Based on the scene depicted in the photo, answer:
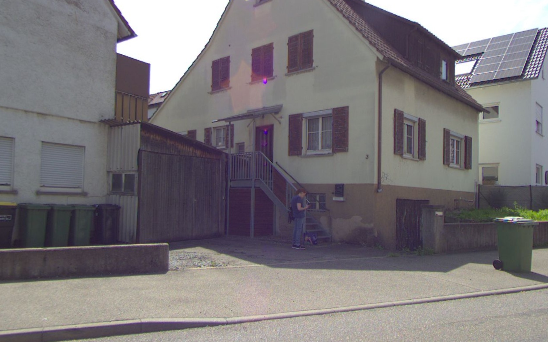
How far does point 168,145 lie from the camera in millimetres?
12767

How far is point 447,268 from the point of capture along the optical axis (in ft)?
28.7

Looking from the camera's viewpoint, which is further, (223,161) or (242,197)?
(223,161)

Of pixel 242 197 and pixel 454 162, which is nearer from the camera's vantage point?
pixel 242 197

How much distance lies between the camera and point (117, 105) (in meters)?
13.1

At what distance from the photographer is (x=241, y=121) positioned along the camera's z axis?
15.9 m

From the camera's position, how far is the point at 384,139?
1290cm

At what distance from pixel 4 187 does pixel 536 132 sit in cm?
2290

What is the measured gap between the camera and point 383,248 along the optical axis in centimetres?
1174

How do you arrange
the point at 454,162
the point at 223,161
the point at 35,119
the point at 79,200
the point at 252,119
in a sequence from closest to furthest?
the point at 35,119 → the point at 79,200 → the point at 252,119 → the point at 223,161 → the point at 454,162

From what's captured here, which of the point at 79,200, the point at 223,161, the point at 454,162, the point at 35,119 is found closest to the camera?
the point at 35,119

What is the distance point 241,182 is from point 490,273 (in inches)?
321

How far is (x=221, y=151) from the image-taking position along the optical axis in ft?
48.1

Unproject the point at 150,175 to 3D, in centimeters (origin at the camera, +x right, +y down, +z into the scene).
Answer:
(-351, 13, 1212)

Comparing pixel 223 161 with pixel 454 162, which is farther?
pixel 454 162

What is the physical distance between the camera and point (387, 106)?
13084mm

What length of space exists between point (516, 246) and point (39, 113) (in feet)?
38.0

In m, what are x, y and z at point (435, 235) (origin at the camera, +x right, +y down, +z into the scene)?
(4.07, 1.58, 10.88)

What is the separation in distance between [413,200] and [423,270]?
6048 millimetres

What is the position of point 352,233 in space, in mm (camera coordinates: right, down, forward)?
(2324, 1771, 12678)

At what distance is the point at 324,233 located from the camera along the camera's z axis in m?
13.1

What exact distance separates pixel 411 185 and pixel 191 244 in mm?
7407

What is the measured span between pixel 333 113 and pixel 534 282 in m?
7.18
